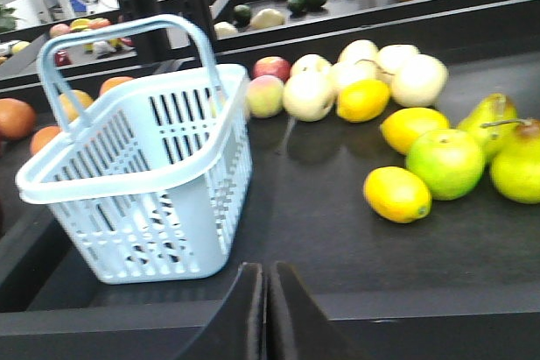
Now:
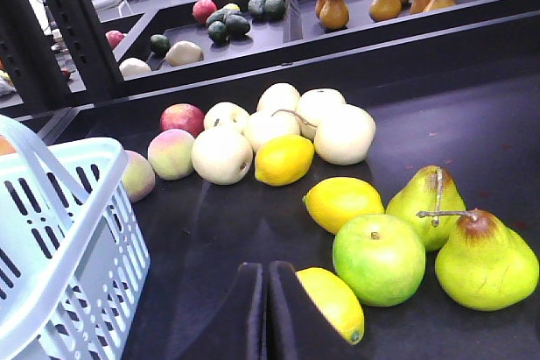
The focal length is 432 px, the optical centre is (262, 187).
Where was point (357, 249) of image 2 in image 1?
[428, 149]
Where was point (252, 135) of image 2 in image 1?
[335, 80]
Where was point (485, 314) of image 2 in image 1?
[528, 206]
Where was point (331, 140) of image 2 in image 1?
[406, 84]
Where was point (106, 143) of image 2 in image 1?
[231, 69]
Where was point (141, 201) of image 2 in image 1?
hidden
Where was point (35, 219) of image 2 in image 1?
[167, 130]
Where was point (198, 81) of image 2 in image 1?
[282, 40]
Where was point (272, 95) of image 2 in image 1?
[353, 50]
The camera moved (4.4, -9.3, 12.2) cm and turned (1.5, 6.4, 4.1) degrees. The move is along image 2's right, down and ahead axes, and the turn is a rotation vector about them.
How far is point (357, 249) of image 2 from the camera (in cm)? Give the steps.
In image 1: (428, 149)
Lens distortion: small
Without the rotation = (428, 149) rotated by (-1.5, -6.4, -4.1) degrees = (372, 152)
Shift in y = 152 - 249 = -97 px
Pixels from centre = 152 - 187 = -35 px
Depth = (focal length * move down - pixels from centre * move ahead) / shift = (432 * (-9.3) - (-35) * 12.2) / (-97) = (-4017.6 - (-427)) / (-97) = -3590.6 / (-97) = 37.0 cm
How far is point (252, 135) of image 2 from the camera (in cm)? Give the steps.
In image 1: (335, 80)
Lens distortion: small
Without the rotation = (335, 80) rotated by (-1.5, -6.4, -4.1) degrees = (279, 90)
Shift in y = 90 - 135 = -45 px
Pixels from centre = 90 - 187 = -97 px
Depth = (focal length * move down - pixels from centre * move ahead) / shift = (432 * (-9.3) - (-97) * 12.2) / (-45) = (-4017.6 - (-1183.4)) / (-45) = -2834.2 / (-45) = 63.0 cm
